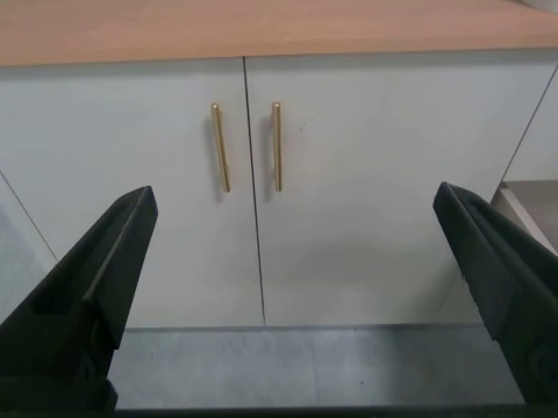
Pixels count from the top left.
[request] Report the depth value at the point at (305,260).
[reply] 724mm from the camera.
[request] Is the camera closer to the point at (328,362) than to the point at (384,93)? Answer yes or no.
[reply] No.
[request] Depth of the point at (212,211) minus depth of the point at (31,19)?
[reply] Just about 158mm.
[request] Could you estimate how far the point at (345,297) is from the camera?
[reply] Looks like 820mm.
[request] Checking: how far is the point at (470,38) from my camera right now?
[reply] Looks like 437mm.
